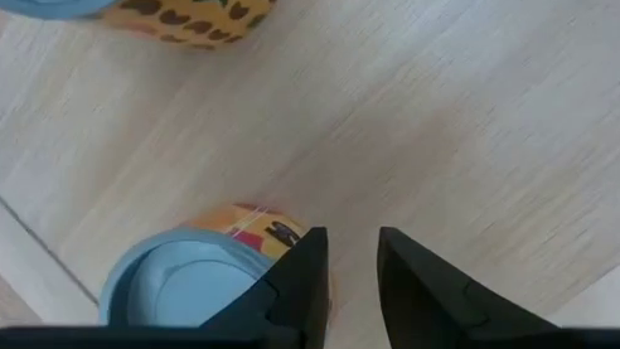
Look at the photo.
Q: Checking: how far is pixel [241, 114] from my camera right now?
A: 5.2 in
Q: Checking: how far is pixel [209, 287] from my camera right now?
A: 4.6 in
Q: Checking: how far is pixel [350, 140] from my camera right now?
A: 5.0 in
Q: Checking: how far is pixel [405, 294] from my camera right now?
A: 3.4 in
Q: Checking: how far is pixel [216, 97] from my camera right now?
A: 5.2 in
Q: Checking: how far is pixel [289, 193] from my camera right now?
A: 5.3 in
